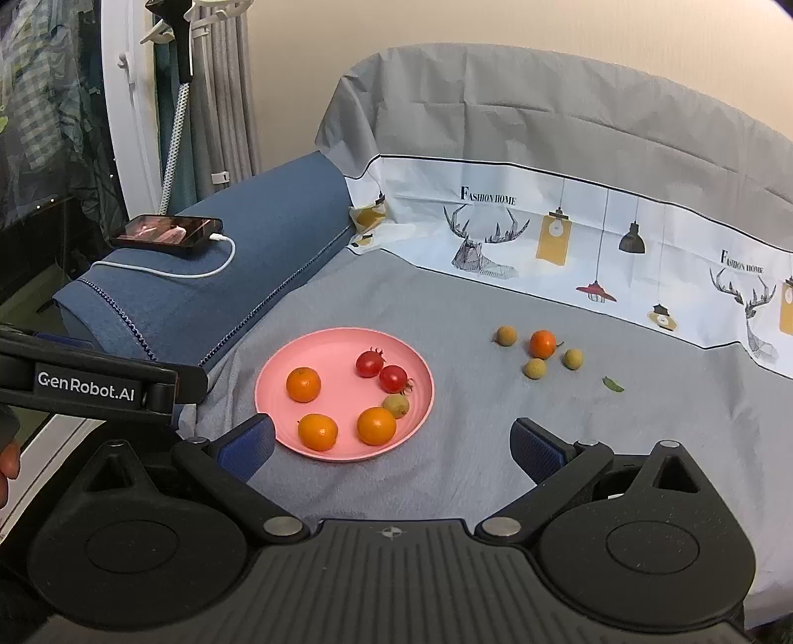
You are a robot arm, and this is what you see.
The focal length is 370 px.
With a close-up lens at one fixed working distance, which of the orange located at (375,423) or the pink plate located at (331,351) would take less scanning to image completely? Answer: the orange
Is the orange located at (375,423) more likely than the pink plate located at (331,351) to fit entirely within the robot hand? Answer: yes
